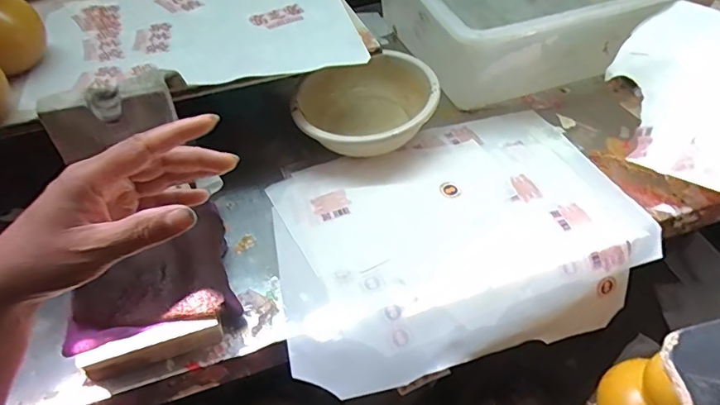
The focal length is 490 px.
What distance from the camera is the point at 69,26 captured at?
1.938ft

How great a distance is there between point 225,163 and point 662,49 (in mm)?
579

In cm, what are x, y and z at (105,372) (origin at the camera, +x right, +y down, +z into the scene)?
(-22.9, 15.3, 43.9)

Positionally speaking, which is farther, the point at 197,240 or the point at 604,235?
the point at 604,235

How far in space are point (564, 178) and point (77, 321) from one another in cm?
56.3

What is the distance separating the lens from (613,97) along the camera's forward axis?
76.2 centimetres

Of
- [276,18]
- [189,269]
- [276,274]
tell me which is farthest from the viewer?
[276,18]

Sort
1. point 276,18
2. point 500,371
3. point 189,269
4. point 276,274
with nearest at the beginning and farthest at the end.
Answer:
point 189,269 < point 276,274 < point 276,18 < point 500,371

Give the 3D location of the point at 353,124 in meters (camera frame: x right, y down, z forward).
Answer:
(-0.009, -0.113, 0.708)

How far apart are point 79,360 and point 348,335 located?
0.238 m

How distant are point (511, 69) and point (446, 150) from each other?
5.81 inches

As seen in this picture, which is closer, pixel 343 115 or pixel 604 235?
pixel 604 235

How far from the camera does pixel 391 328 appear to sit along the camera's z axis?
0.490m

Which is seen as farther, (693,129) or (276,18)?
(276,18)

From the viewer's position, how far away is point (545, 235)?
1.849 ft

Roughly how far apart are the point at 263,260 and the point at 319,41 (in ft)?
1.065

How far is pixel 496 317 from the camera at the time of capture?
51.7 centimetres

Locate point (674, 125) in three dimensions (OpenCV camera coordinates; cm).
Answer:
(36.7, -9.0, 57.0)

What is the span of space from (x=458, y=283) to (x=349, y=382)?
0.153m

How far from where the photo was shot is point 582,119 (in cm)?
71.8

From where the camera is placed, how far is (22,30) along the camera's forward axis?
537 millimetres

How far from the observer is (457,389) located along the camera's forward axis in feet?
3.414

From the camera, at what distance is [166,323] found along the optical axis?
44.3 centimetres
